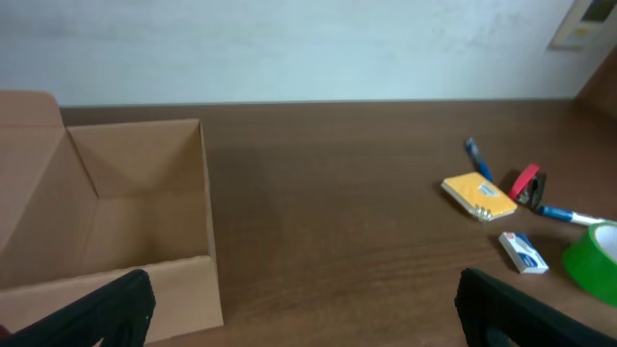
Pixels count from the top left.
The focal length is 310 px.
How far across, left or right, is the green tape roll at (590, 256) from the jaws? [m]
That's 0.324 m to the right.
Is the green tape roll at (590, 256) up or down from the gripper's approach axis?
The gripper should go down.
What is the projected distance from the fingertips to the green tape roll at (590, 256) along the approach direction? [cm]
20.9 cm in the pointing direction.
